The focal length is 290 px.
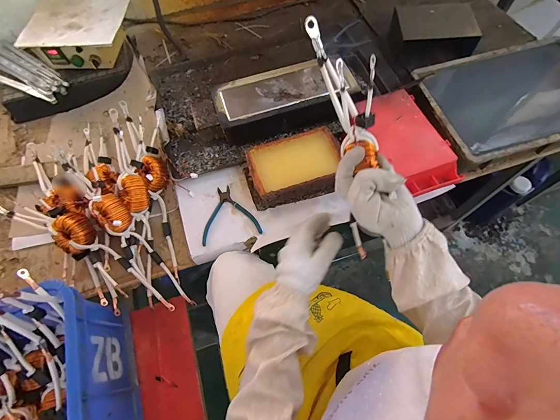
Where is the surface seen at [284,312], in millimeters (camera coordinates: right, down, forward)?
(5, 134, 385)

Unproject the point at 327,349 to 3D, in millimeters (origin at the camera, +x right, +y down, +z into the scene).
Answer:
(79, 234, 492)

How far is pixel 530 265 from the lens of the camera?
4.530ft

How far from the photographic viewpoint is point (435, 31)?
2.675 feet

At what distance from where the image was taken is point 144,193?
0.635m

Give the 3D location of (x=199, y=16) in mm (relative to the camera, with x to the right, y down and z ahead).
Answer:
(-266, -639, 967)

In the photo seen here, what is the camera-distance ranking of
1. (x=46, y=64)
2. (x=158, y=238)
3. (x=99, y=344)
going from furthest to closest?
(x=46, y=64), (x=158, y=238), (x=99, y=344)

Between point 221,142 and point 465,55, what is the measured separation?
0.712 metres

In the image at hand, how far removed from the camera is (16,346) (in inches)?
20.25

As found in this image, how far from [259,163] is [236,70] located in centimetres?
38.8

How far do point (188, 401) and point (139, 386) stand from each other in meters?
0.103

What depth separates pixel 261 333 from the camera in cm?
38.4

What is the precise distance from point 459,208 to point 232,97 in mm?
1139

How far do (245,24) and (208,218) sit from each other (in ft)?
2.291

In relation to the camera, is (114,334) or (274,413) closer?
(274,413)

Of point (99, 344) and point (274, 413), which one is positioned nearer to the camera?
point (274, 413)

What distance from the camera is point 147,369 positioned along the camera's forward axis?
1.947ft

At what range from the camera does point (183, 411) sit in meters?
0.566

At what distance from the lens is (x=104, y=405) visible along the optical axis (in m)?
0.481

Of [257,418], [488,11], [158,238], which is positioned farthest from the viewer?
[488,11]

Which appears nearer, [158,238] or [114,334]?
[114,334]

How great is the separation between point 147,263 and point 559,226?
186.9cm

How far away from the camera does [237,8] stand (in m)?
0.979
